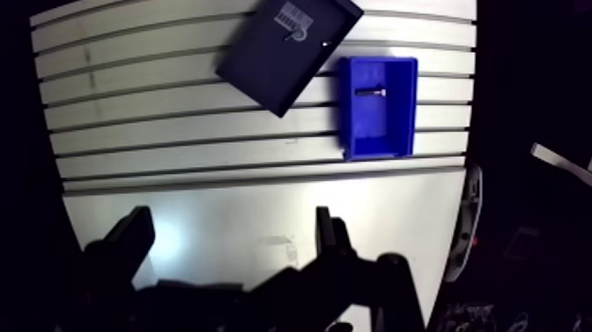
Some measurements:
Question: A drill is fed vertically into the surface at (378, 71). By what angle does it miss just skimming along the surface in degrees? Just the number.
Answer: 87

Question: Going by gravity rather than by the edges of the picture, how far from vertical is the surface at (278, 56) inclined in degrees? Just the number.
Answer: 88

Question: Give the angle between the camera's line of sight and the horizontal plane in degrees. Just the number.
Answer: 69

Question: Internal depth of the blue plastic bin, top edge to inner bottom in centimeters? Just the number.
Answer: 7.2

